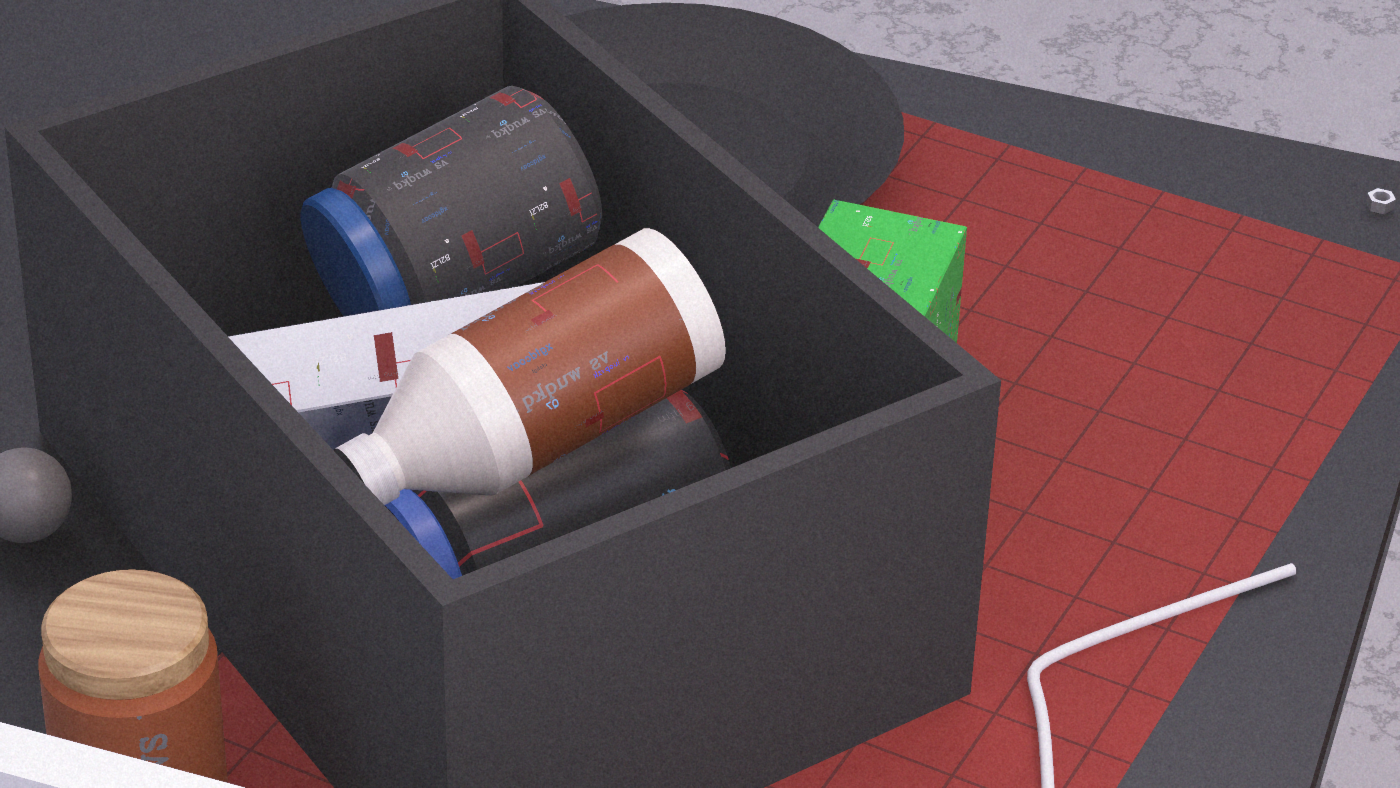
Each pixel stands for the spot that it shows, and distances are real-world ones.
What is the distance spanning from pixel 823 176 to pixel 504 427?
0.445m

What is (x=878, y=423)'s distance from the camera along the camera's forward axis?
1.354m

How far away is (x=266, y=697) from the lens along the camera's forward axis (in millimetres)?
1460

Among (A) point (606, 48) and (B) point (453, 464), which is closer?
(B) point (453, 464)

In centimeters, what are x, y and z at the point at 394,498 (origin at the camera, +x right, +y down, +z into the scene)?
(-12.4, 4.2, 139.2)

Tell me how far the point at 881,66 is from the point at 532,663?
668 millimetres

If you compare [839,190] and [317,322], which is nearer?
[317,322]

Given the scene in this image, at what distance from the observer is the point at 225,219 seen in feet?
5.225

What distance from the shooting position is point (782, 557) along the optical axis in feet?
4.455

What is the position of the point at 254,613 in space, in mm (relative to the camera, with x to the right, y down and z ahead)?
(-187, 92, 1438)

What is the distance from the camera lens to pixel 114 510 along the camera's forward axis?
1554mm

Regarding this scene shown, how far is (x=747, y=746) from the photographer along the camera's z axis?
1.410m

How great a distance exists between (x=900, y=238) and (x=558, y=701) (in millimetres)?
385

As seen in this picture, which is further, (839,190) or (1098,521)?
(839,190)

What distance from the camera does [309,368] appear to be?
58.23 inches

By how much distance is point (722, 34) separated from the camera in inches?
73.90

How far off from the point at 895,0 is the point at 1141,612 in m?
2.088

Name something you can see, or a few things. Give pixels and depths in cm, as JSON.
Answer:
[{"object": "bottle", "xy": [544, 374], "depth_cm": 138.8}, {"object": "nut", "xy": [1380, 201], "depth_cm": 178.2}]
